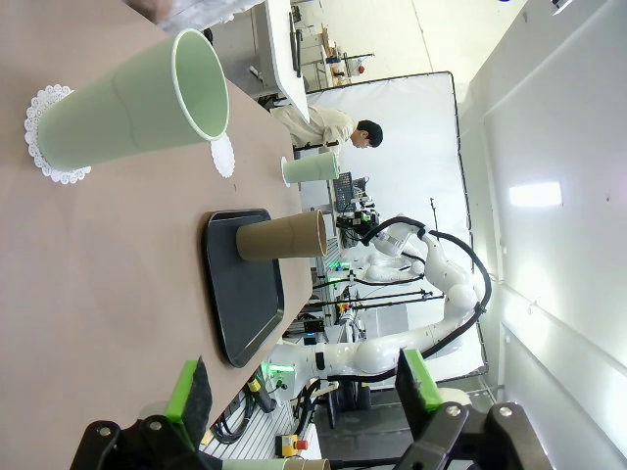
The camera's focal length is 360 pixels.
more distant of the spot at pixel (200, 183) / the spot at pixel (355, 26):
the spot at pixel (355, 26)
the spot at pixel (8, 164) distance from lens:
20.3 centimetres
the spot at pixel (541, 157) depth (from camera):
260.2 centimetres
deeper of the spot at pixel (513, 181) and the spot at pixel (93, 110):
the spot at pixel (513, 181)
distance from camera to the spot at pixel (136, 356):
33.8 centimetres
